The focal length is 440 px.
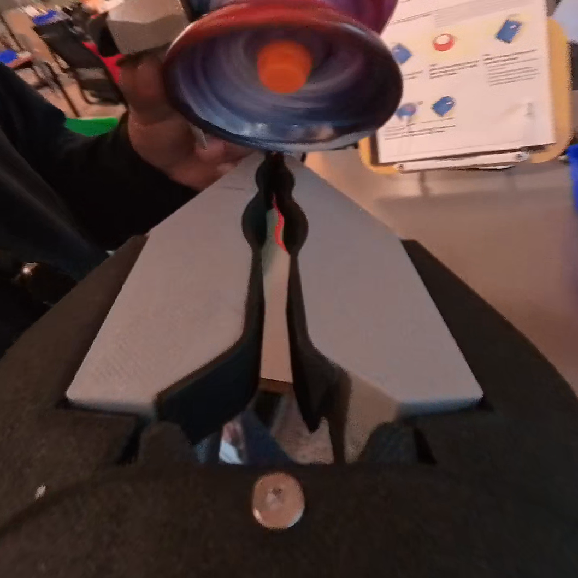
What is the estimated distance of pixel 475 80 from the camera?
69.6 cm

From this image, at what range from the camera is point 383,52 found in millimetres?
86

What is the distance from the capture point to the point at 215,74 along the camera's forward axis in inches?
3.66

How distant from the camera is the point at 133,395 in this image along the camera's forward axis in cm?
6.9

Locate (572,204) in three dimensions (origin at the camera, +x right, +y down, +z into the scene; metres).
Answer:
(0.439, -0.141, 0.682)

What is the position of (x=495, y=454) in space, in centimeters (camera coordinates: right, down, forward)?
(2.7, 2.0, 6.5)

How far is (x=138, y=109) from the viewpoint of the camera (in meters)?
0.201

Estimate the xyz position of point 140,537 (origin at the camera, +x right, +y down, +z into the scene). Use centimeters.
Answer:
(-1.6, 2.5, 5.3)

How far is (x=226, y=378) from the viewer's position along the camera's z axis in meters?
0.074

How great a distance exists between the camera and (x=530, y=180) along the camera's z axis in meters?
0.743

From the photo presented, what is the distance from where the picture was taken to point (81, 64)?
2.826 metres

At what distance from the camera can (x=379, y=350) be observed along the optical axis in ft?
0.249
